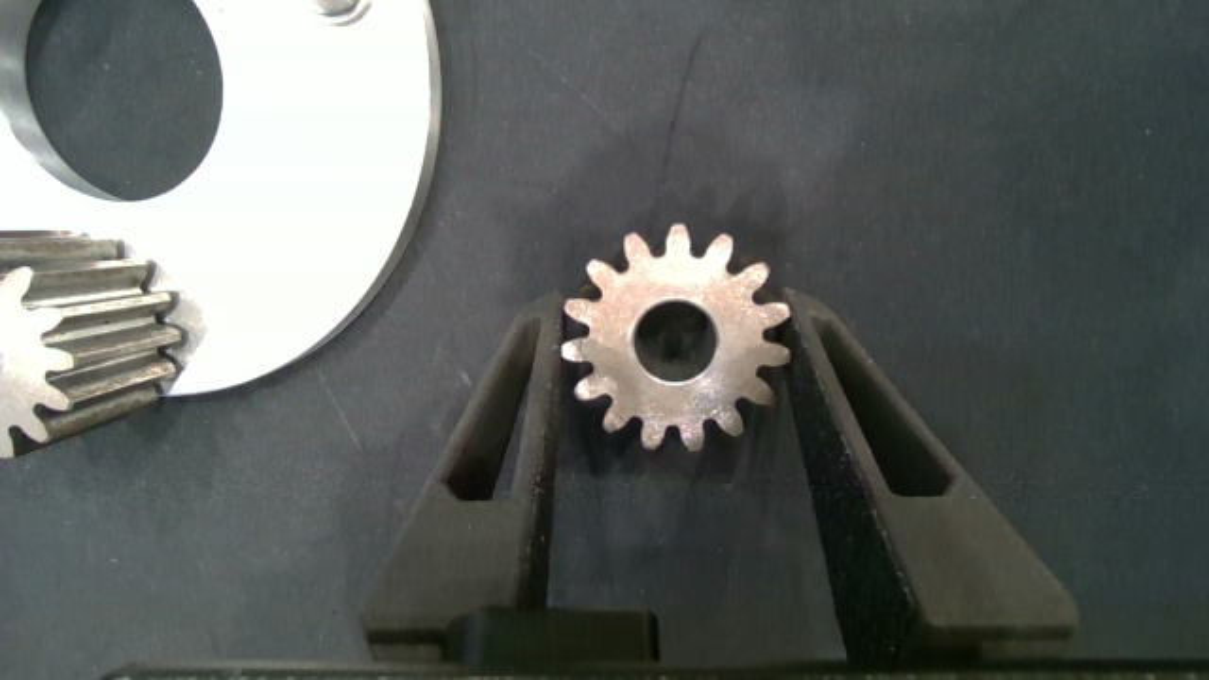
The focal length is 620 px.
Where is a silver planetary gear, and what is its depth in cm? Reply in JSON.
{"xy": [85, 333], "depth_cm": 11.6}
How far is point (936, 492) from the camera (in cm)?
8.2
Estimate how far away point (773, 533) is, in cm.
14.3
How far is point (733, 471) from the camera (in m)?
0.14
